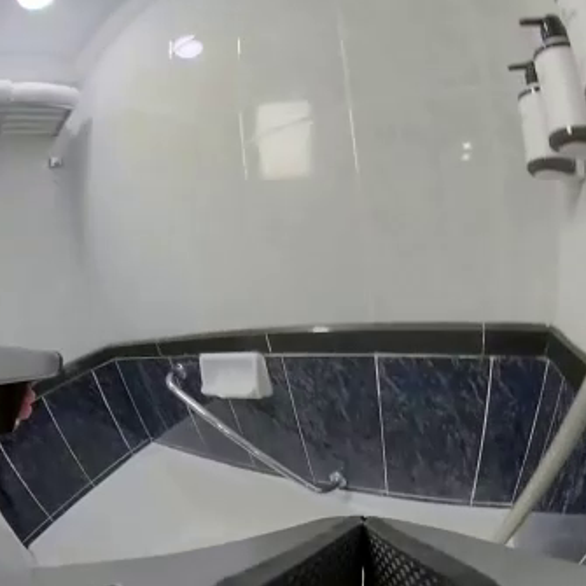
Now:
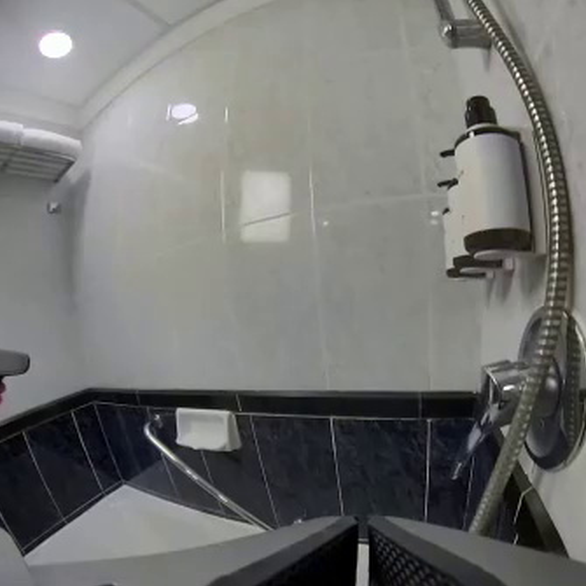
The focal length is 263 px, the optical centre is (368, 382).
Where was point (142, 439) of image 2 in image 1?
[167, 393]
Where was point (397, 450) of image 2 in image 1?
[453, 394]
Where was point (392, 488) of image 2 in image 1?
[443, 438]
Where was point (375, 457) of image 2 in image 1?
[426, 402]
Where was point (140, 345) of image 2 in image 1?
[158, 292]
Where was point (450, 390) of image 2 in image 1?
[519, 322]
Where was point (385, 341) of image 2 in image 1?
[443, 262]
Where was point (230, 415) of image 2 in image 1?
[259, 358]
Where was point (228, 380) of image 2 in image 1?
[256, 319]
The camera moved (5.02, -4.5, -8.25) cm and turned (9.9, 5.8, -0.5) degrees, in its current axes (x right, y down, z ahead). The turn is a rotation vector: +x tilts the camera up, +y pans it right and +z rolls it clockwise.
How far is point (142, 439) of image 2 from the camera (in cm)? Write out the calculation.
Match in image 1: (167, 393)
Lens distortion: too large to triangulate
Depth by eye ≈ 82.5 cm
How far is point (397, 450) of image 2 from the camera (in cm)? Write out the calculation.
Match in image 1: (453, 394)
Lens distortion: small
With the camera's turn undone = (453, 394) rotated by (-9.9, -5.8, 0.5) degrees = (426, 440)
Shift in x = 426 - 397 = 29 px
Pixels from centre = 426 - 368 = 58 px
Depth = (focal length · move right - pixels from centre · move ahead) / shift = (263 · 5.02 - 58 · (-8.25)) / 29 = (1320.26 - (-478.5)) / 29 = 1798.76 / 29 = 62.0 cm
